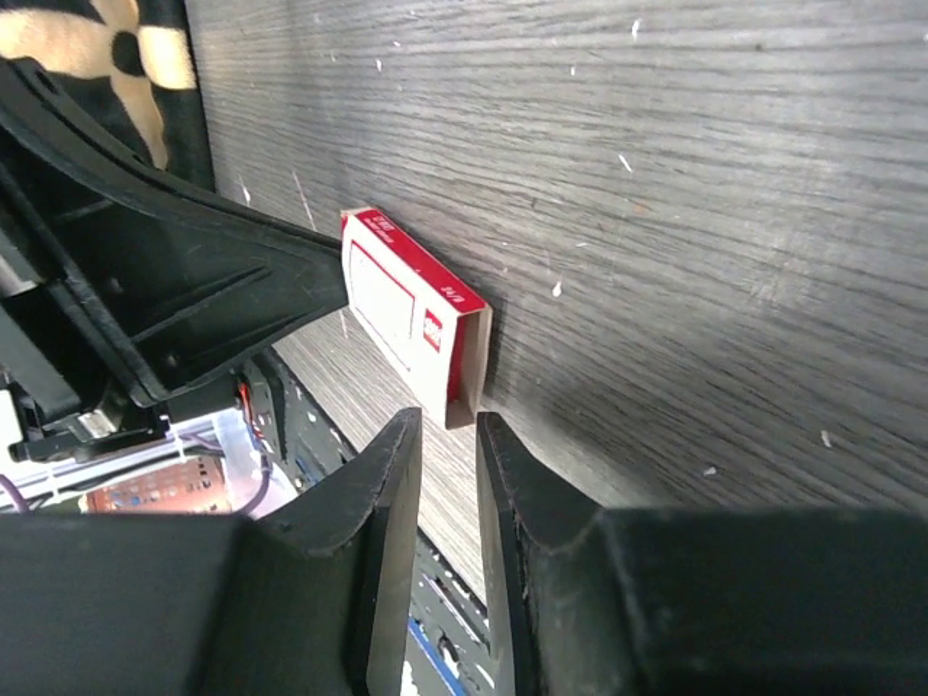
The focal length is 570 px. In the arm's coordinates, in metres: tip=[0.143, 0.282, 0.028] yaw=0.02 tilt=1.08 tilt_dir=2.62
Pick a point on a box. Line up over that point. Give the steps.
Box: pixel (424, 318)
Going straight down, the gripper lands at: (505, 404)
Gap right in the picture ≈ -0.015 m
Gap up in the picture ≈ 0.024 m
Picture right, in the arm's axes = (cos(yaw), sin(yaw)) = (cos(0.02), sin(0.02)) = (1.000, 0.020)
Picture up, in the arm's axes = (-sin(yaw), cos(yaw)) = (-0.020, 1.000)
Move = gap right × picture right + gap up × picture up = -0.015 × (1.000, 0.020) + 0.024 × (-0.020, 1.000) = (-0.015, 0.024) m
Goal = tip + move = (0.143, 0.282) + (-0.015, 0.024) = (0.128, 0.306) m
Distance to move = √((-0.015)² + 0.024²) = 0.028 m
Lined up already (within 0.02 m)? 0.028 ≥ 0.02, so no
